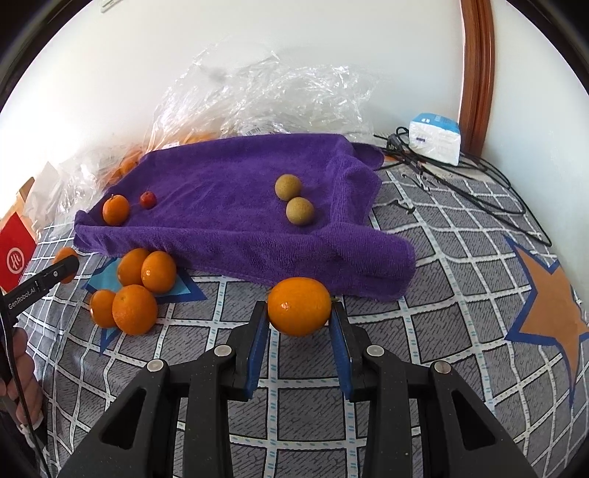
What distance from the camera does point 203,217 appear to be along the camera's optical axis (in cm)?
22.0

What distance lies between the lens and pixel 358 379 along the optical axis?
6.6cm

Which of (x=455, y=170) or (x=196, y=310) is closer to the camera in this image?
(x=196, y=310)

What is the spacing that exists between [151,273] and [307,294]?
12.6 centimetres

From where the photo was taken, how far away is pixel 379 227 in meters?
0.195

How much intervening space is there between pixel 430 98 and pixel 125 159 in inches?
26.33

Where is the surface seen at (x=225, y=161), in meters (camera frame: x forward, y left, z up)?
(0.309, 0.110, 0.133)

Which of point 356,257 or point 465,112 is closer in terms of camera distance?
point 356,257

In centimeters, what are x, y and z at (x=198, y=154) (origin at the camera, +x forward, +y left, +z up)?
(31.1, 15.9, 15.2)

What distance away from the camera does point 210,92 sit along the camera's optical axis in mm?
329

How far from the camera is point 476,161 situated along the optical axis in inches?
12.93

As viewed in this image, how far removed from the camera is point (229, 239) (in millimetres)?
150

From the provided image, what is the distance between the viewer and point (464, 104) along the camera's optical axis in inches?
13.04

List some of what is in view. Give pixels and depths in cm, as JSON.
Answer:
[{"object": "blue star", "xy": [174, 292], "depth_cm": 16.4}]

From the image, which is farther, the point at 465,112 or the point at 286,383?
the point at 465,112

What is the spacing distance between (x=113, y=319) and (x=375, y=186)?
256 mm

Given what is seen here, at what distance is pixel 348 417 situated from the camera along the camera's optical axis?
0.097 meters

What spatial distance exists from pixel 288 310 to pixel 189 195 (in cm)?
22.3
